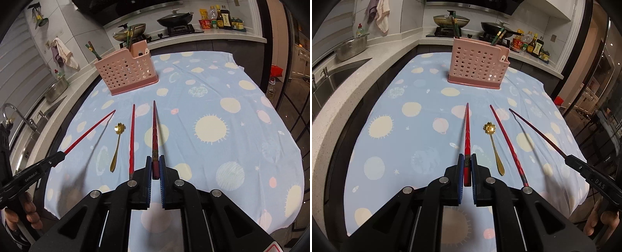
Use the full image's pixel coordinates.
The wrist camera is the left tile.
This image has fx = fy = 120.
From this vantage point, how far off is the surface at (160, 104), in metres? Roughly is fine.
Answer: 0.29 m, roughly.
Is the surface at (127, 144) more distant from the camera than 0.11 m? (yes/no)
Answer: yes
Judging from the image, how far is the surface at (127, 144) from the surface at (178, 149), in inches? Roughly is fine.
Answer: Estimated: 4 in.
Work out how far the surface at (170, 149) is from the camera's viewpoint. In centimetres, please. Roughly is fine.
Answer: Depth: 21 cm.
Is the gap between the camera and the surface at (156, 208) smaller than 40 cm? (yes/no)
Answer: yes
